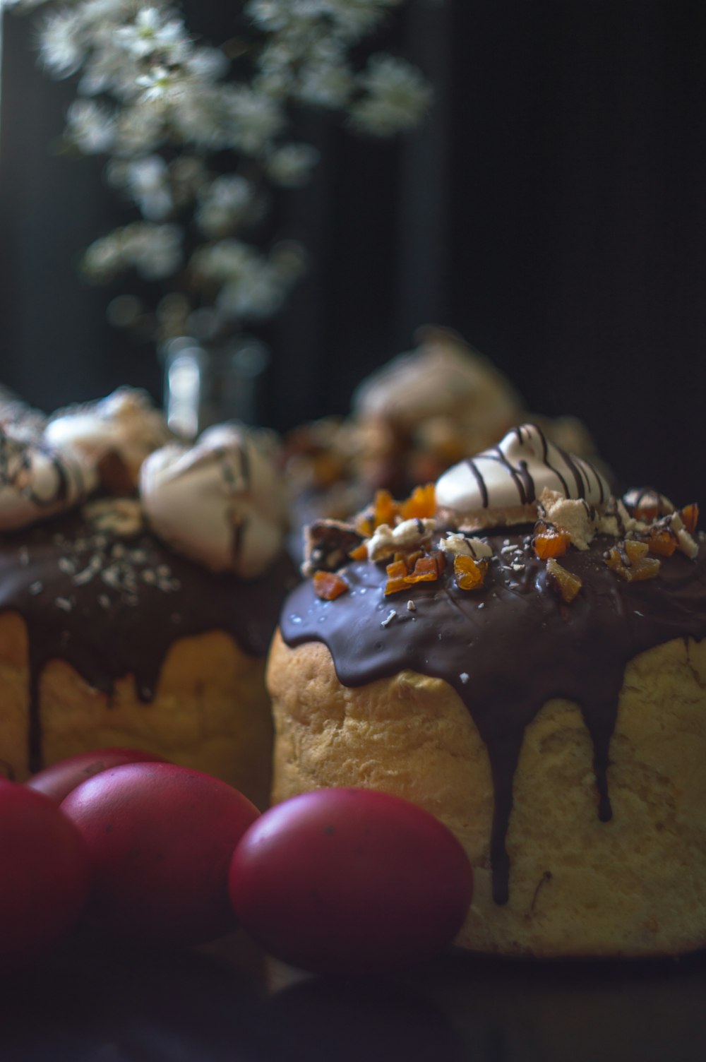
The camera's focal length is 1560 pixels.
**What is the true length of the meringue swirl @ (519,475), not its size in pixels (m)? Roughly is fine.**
0.04

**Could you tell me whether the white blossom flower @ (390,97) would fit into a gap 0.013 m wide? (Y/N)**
N

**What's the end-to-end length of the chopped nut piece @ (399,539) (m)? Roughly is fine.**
0.02

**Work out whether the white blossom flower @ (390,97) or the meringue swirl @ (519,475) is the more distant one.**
white blossom flower

